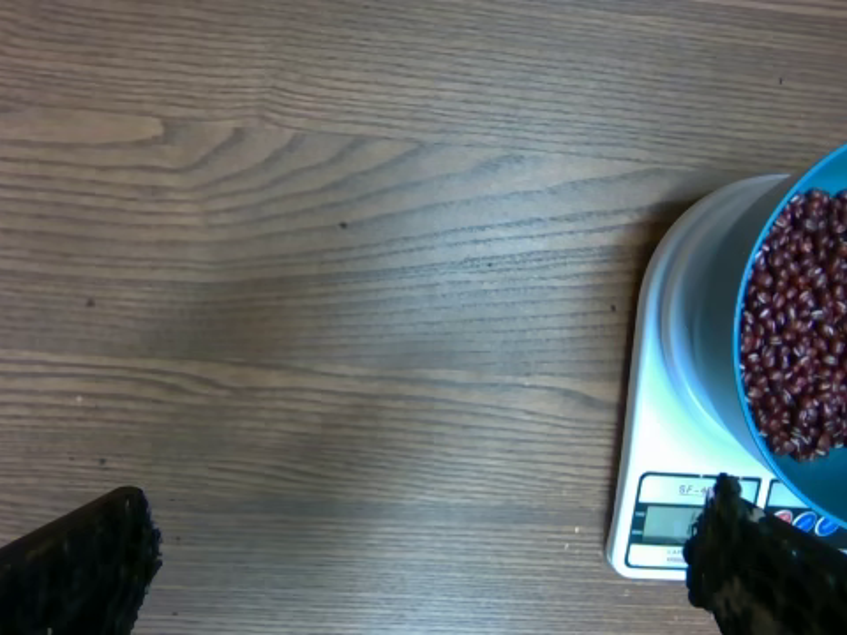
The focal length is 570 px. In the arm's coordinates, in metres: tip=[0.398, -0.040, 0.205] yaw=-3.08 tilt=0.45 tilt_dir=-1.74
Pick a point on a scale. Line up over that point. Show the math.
Scale: at (678, 447)
Where the gripper would land: (390, 375)
Gap right in the image ≈ 0.150 m
Gap up in the image ≈ -0.036 m
Image right, in the arm's axes = (cos(yaw), sin(yaw)) = (cos(-3.08), sin(-3.08)) = (-0.998, -0.062)
Image up, in the arm's axes = (-sin(yaw), cos(yaw)) = (0.062, -0.998)
Move = gap right · image right + gap up · image up = 0.150 · (-0.998, -0.062) + (-0.036) · (0.062, -0.998) = (-0.152, 0.027) m
Goal = tip + move = (0.398, -0.040) + (-0.152, 0.027) = (0.246, -0.013) m
Distance to move = √((-0.152)² + 0.027²) = 0.154 m
Lined up to begin with (within 0.02 m)? 0.154 ≥ 0.02, so no
